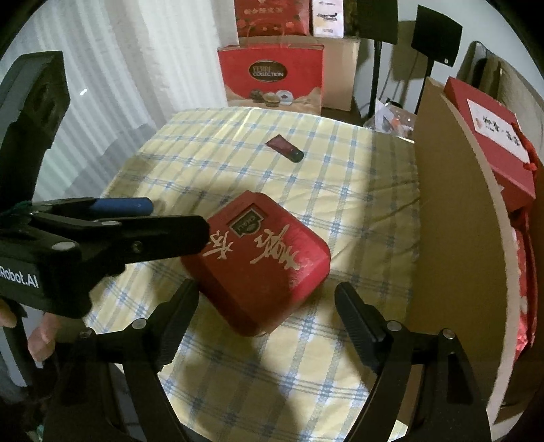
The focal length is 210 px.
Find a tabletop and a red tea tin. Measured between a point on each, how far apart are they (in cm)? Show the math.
Tabletop: pixel (238, 143), depth ≈ 26.9 cm
Red tea tin: pixel (262, 262), depth ≈ 11.3 cm
Difference across the image ≈ 13.7 cm
Depth difference = 26.9 - 11.3 = 15.6 cm
Distance = √(difference across the image² + depth difference²) = √(13.7² + 15.6²) = 20.8 cm
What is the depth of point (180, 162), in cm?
26.3
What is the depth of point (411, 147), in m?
0.244
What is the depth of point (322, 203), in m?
0.205
